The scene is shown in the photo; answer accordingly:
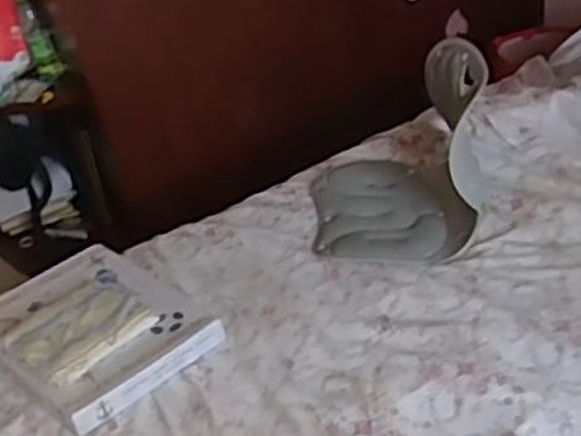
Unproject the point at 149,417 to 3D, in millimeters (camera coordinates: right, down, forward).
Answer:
(-221, 313, 1234)

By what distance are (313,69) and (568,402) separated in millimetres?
1353

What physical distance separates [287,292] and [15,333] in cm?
47.2

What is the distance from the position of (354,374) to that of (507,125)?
0.747m

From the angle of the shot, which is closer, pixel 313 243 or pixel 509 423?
pixel 509 423

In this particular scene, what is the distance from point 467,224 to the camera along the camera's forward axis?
149.4 cm

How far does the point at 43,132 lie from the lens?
94.86 inches

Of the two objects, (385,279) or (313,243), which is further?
(313,243)

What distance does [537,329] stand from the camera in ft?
4.145

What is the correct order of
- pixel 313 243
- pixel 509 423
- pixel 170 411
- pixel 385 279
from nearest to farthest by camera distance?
1. pixel 509 423
2. pixel 170 411
3. pixel 385 279
4. pixel 313 243

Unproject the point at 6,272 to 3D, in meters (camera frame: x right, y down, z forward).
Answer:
(-0.882, 0.174, 2.518)

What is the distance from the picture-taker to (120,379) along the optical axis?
1265mm

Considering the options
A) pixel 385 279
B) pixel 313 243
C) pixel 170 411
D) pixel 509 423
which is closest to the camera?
pixel 509 423

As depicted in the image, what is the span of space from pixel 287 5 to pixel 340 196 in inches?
28.14

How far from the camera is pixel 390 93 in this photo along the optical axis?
234.0cm

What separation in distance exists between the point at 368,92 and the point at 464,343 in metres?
1.203

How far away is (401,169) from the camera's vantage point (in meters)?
1.762

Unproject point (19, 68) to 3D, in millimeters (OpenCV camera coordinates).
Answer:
(-703, -383, 2167)

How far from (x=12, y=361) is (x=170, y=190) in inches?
37.53

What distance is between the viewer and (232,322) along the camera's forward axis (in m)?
1.400

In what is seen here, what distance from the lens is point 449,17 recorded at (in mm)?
2357

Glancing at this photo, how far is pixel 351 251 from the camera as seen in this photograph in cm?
153.4
